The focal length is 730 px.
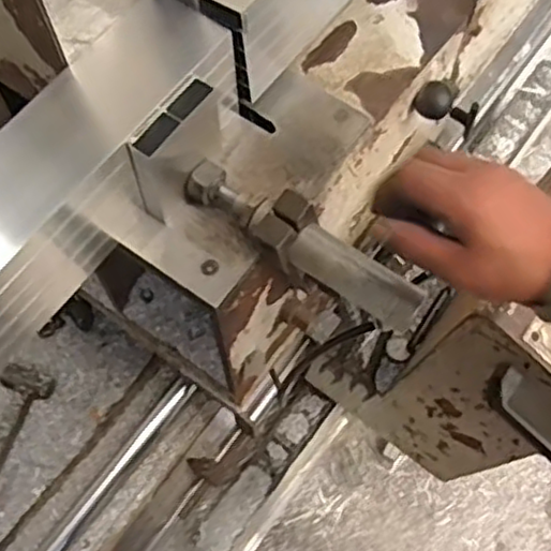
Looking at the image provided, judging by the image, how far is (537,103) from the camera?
4.062 ft

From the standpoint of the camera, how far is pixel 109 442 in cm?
93.2

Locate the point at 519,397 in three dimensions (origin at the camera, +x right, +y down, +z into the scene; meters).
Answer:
(0.249, 0.125, 0.739)

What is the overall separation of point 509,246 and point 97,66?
34.9 cm

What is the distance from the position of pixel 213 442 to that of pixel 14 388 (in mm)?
288

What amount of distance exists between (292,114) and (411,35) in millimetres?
163

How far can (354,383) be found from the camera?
101.4 centimetres

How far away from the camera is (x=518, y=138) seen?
3.983 ft

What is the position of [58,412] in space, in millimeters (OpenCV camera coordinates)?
(-301, 191, 1008)

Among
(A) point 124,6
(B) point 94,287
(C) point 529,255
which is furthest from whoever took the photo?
(B) point 94,287

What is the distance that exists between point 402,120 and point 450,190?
33.9 cm

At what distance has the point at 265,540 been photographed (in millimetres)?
1354

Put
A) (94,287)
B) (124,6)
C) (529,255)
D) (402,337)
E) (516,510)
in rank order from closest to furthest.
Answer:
(529,255) < (124,6) < (94,287) < (402,337) < (516,510)

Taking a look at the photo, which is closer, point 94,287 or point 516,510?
point 94,287

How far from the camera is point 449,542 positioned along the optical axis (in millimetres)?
1343

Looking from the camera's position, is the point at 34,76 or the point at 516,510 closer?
the point at 34,76

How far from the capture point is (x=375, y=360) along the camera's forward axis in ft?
3.34

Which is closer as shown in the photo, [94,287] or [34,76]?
[34,76]

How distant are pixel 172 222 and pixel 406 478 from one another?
94.4 cm

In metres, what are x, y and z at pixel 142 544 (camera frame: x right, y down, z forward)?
(-0.172, 0.347, 0.930)

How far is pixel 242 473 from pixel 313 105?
0.70 metres

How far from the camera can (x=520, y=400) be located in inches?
29.19

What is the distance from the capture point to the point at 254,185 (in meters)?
0.64
